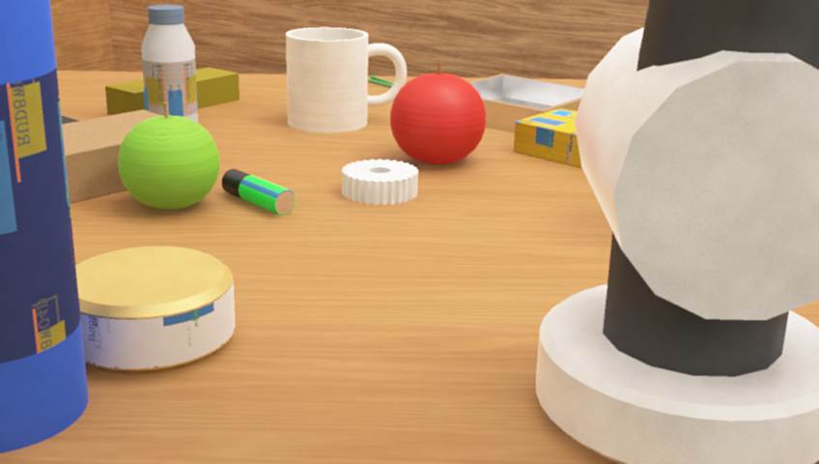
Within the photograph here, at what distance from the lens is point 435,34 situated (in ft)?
12.81

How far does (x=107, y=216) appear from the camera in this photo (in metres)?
0.69

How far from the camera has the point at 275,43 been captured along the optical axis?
4.33 meters

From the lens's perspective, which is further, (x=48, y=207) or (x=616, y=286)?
(x=616, y=286)

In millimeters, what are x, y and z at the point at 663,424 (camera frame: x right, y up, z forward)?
(99, -75, 397)

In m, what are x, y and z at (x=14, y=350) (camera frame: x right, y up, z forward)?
(-0.157, -0.047, 0.402)

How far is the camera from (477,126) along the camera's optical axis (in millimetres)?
794

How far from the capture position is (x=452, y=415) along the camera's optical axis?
45.0cm

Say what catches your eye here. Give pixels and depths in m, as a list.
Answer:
- battery [259, 191]: 0.698 m
- mug [333, 78]: 0.891 m

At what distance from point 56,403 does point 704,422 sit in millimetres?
263

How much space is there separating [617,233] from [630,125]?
41 mm

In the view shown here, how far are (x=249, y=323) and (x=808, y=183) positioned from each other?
290mm

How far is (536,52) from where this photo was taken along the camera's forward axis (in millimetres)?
3699

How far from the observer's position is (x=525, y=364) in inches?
19.54

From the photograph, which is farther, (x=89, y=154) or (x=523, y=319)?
(x=89, y=154)

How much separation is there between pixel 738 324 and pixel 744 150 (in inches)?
3.12

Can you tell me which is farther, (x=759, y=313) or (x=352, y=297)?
(x=352, y=297)

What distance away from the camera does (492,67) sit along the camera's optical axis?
3.81 m
